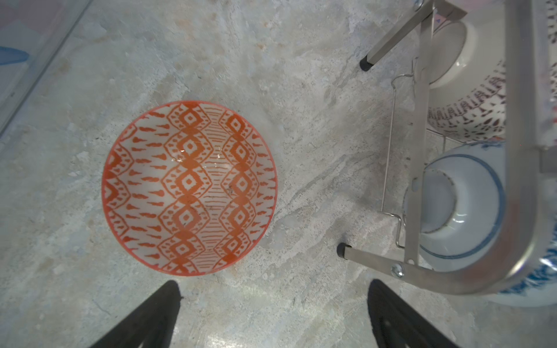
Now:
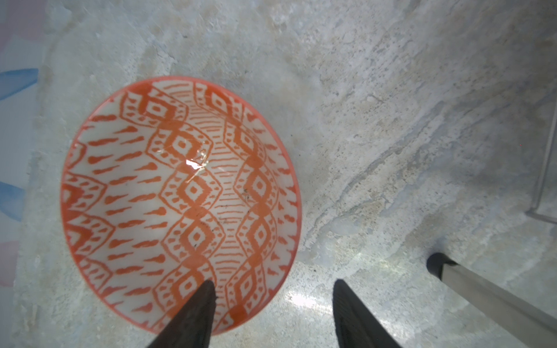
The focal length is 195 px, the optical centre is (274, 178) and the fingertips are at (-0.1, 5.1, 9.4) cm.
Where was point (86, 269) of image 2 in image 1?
[112, 219]
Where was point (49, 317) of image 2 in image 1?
out of view
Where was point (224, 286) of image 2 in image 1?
[212, 249]
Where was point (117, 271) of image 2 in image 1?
[132, 227]
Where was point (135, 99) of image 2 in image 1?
[182, 109]
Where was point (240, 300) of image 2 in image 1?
[229, 252]
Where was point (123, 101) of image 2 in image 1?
[174, 108]
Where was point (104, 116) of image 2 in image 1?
[158, 113]
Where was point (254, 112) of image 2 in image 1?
[258, 134]
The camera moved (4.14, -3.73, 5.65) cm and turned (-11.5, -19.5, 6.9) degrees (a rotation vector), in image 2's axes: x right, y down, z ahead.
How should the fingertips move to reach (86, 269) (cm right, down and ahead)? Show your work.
Same point in image 1: (112, 219)
Lens distortion: small
With the camera's turn undone = (112, 219) rotated by (11.5, 19.5, -6.9) degrees = (207, 187)
Parallax in x = 207 - 86 = 121 px
Pixels from centre = 207 - 274 = -67 px
Depth = (focal length × move right - pixels from centre × move ahead) / parallax = (195 × 4.14 - (-67) × 5.65) / 121 = (807.3 - (-378.55)) / 121 = 1185.85 / 121 = 9.8 cm
Right of the camera ≈ -9.5 cm
Down from the camera ≈ 4.3 cm
Offset = (right, down, depth) - fingertips = (-9.5, 4.3, 9.8) - (-0.1, 5.1, 9.4) = (-9.4, -0.8, 0.4) cm
Between the fingers? no
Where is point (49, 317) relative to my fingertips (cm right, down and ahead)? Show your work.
Same point in image 1: out of view, so can't triangulate
Depth by eye ≈ 16.9 cm
Right of the camera ≈ -19.6 cm
Down from the camera ≈ 11.3 cm
Offset = (right, down, depth) - fingertips = (-19.6, 11.3, 16.9) - (-0.1, 5.1, 9.4) = (-19.5, 6.2, 7.5) cm
Between the fingers? no
